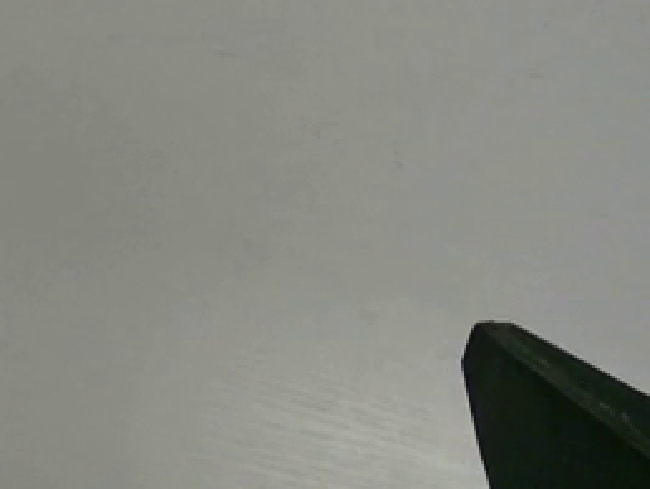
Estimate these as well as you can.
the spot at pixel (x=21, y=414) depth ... 17.2 inches
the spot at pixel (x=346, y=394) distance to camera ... 17.7 inches
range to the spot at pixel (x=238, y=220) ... 18.4 inches
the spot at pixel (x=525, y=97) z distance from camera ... 19.5 inches
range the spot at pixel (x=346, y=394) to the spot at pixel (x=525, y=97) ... 6.7 inches
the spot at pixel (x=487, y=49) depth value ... 19.7 inches
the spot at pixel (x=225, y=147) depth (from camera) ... 18.8 inches
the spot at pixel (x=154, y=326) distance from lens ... 17.8 inches
